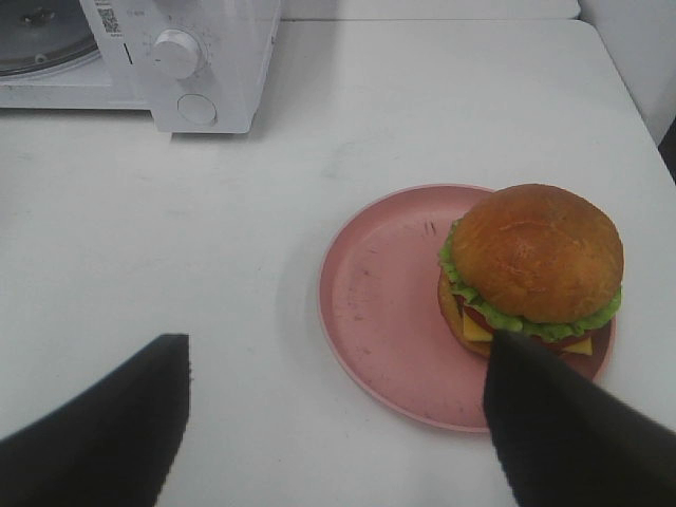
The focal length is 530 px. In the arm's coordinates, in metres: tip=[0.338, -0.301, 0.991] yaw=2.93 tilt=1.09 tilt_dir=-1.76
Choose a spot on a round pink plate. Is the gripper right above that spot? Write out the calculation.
Round pink plate: at (380, 306)
Where the gripper would land: below the picture
Offset right in the picture ≈ 0.029 m
Offset up in the picture ≈ 0.167 m
Picture right, in the arm's axes = (cos(yaw), sin(yaw)) = (cos(2.93), sin(2.93)) = (-0.978, 0.210)
Picture up, in the arm's axes = (-sin(yaw), cos(yaw)) = (-0.210, -0.978)
Move = offset right × picture right + offset up × picture up = 0.029 × (-0.978, 0.210) + 0.167 × (-0.210, -0.978) = (-0.063, -0.157) m
Target = tip + move = (0.338, -0.301) + (-0.063, -0.157) = (0.275, -0.458) m
Distance to move = √((-0.063)² + (-0.157)²) = 0.169 m
Lined up (within 0.02 m)? 0.169 ≥ 0.02, so no
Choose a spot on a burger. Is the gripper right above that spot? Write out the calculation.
Burger: at (536, 267)
Where the gripper would land: below the picture
Offset right in the picture ≈ 0.114 m
Offset up in the picture ≈ 0.132 m
Picture right, in the arm's axes = (cos(yaw), sin(yaw)) = (cos(2.93), sin(2.93)) = (-0.978, 0.210)
Picture up, in the arm's axes = (-sin(yaw), cos(yaw)) = (-0.210, -0.978)
Move = offset right × picture right + offset up × picture up = 0.114 × (-0.978, 0.210) + 0.132 × (-0.210, -0.978) = (-0.139, -0.105) m
Target = tip + move = (0.338, -0.301) + (-0.139, -0.105) = (0.199, -0.406) m
Distance to move = √((-0.139)² + (-0.105)²) = 0.174 m
Lined up (within 0.02 m)? 0.174 ≥ 0.02, so no
